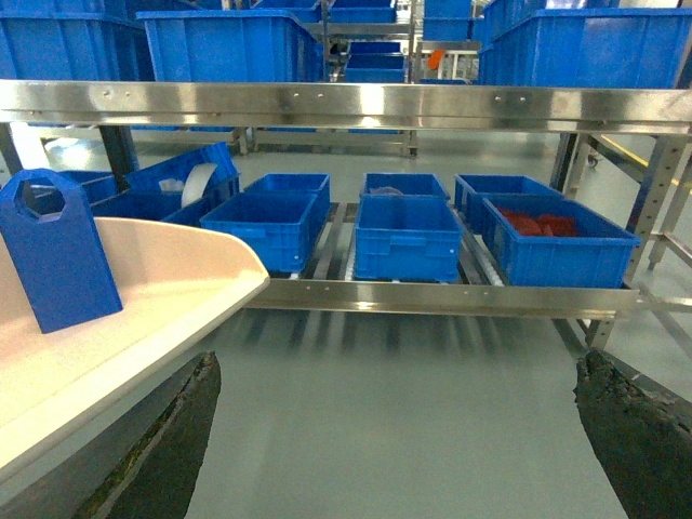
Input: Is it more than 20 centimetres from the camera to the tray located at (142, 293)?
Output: Yes.
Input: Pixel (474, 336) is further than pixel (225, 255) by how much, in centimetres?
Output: 138.3 centimetres.
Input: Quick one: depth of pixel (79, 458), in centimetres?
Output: 6.6 centimetres.
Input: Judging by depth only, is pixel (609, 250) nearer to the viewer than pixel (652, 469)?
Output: No.
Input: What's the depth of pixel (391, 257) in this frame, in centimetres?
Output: 132.9 centimetres.
